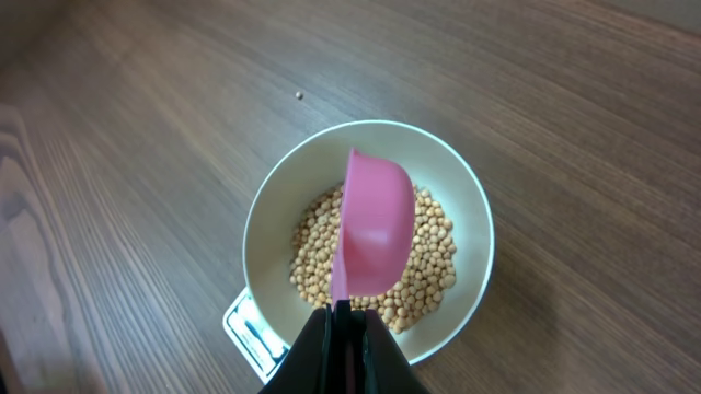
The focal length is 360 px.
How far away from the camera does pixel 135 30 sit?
0.565m

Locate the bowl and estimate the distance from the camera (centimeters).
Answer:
[261,223], 26.7 centimeters

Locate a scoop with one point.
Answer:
(377, 236)

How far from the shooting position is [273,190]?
27.2cm

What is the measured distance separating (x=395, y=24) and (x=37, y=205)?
546 mm

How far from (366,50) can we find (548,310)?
12.58 inches

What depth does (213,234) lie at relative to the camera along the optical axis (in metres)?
0.391

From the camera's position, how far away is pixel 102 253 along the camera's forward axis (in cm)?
43.3

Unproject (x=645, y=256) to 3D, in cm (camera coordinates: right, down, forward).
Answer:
(22.6, 4.6, 26.6)

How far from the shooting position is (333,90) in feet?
1.330

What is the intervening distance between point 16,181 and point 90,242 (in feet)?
0.697

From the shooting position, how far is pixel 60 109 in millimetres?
556

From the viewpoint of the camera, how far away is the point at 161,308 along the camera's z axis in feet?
1.251

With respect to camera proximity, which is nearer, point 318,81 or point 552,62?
point 552,62

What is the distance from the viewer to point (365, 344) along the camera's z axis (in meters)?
0.079

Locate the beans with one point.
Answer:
[315,257]

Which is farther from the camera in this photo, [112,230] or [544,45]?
[112,230]

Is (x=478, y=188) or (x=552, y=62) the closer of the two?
(x=478, y=188)

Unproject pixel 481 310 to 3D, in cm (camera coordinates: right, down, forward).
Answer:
(10.9, 9.3, 28.8)

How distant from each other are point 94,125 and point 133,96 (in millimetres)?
73
